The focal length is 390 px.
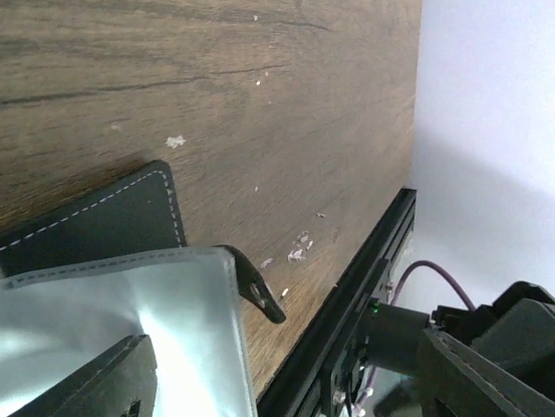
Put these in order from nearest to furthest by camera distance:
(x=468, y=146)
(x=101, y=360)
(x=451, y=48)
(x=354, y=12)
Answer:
(x=101, y=360), (x=354, y=12), (x=451, y=48), (x=468, y=146)

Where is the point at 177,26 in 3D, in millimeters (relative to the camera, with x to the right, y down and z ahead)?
(-34, -61, 134)

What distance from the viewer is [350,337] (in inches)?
13.58

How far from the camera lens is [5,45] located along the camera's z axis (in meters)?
0.088

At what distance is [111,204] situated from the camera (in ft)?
0.371

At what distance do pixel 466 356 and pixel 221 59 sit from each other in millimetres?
134

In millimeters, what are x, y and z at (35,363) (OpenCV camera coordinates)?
(-58, 37, 94)

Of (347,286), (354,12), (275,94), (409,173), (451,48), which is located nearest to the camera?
(275,94)

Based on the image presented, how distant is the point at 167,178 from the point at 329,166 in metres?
0.167

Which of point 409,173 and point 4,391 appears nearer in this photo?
point 4,391

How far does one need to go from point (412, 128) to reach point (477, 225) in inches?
7.64

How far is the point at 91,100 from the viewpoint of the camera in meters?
0.109

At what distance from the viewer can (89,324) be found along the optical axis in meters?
0.099

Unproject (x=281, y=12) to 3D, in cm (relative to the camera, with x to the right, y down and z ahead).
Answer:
(0.2, -9.6, 19.3)

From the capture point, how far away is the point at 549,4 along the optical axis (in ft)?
1.572

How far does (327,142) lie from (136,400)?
0.217m

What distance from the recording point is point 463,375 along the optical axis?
0.070 meters

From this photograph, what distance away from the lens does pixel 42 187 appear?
100mm

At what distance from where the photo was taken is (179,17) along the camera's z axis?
0.134 meters

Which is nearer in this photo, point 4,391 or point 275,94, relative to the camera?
point 4,391

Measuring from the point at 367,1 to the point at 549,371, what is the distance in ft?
0.920

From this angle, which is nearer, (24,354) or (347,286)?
(24,354)

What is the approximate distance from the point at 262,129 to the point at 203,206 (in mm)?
55
